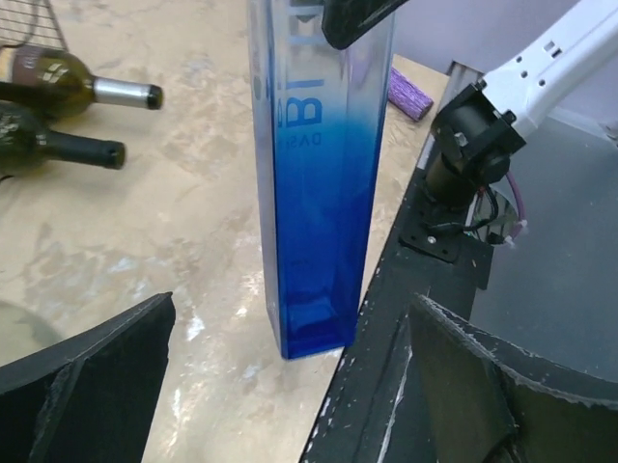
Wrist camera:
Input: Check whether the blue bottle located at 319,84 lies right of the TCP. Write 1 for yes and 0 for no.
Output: 1
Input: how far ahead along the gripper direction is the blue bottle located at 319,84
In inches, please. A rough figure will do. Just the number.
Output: 4
